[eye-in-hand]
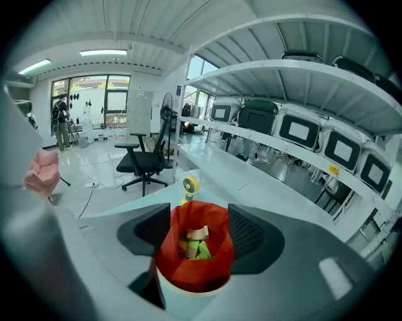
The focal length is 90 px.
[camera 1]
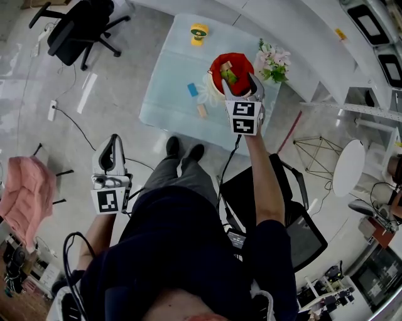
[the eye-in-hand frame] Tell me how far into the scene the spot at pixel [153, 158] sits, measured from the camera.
Depth: 103 cm.
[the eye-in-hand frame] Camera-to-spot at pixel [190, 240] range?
I'd say 21 cm.
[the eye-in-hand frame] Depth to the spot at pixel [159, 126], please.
The depth is 357 cm.
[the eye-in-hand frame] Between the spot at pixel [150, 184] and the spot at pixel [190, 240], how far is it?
Around 135 cm.
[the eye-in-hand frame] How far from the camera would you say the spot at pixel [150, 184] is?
Looks like 133 cm.
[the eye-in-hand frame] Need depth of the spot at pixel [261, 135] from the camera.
The spot at pixel [261, 135] sits about 43 cm away.
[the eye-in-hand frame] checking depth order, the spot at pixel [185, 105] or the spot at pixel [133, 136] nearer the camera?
The spot at pixel [133, 136] is closer to the camera.
